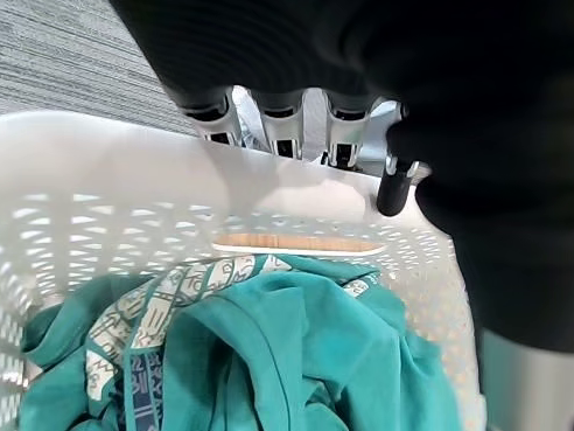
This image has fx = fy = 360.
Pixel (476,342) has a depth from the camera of 62 mm.
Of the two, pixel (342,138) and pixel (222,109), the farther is pixel (342,138).
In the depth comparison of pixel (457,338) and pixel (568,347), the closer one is pixel (568,347).
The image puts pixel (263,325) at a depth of 158 mm.
